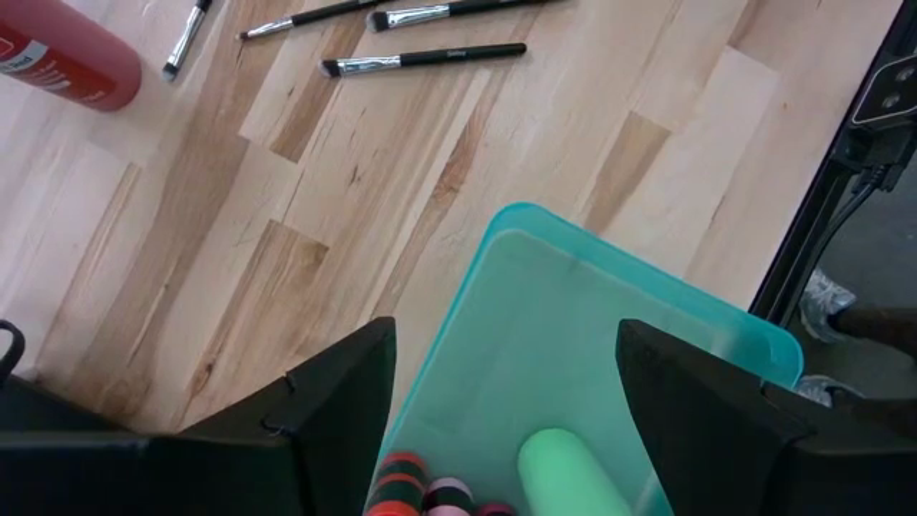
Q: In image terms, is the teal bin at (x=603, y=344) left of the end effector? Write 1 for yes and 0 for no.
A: 0
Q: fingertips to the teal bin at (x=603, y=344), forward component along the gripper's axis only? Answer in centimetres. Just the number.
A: 17.9
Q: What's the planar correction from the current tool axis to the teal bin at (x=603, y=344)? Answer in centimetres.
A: right: 8.5, then down: 10.4
